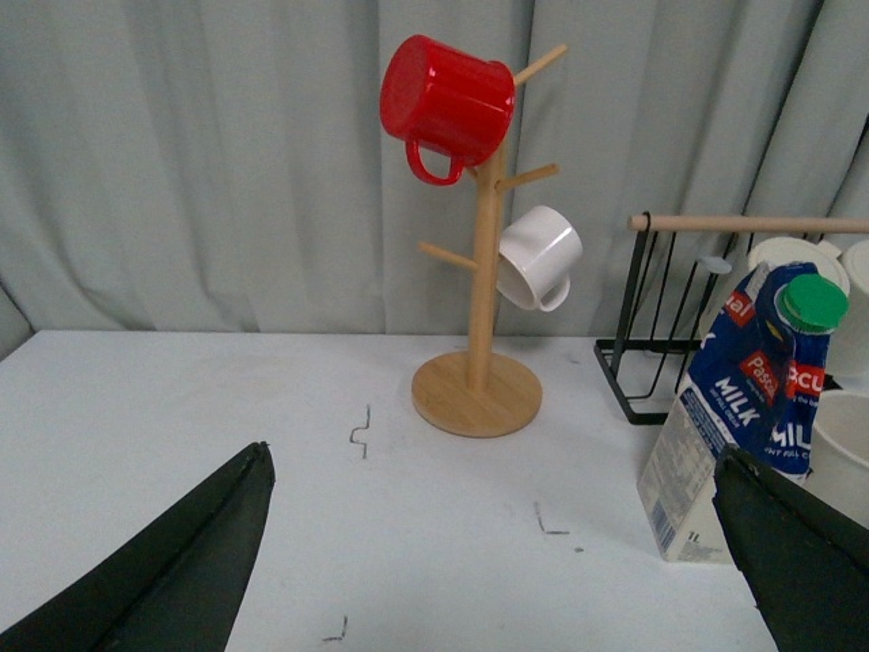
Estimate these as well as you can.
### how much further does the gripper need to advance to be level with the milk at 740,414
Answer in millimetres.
Roughly 185 millimetres.

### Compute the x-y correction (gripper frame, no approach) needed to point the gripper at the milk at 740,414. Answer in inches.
Right 7.1 inches / down 5.5 inches.

